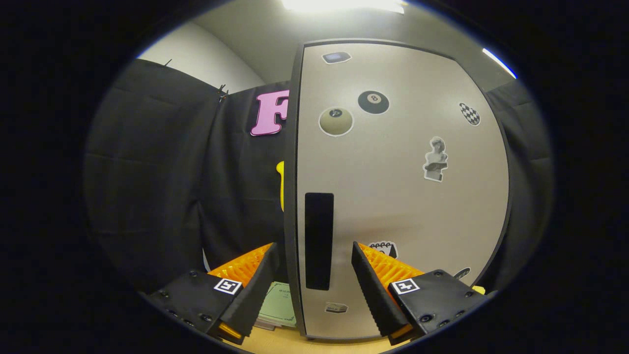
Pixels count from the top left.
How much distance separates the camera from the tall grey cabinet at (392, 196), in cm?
approx. 16.3 cm
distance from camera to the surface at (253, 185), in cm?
approx. 68.9 cm
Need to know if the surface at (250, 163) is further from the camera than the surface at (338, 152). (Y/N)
Y
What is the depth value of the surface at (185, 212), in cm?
approx. 70.6 cm
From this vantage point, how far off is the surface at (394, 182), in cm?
approx. 16.3 cm
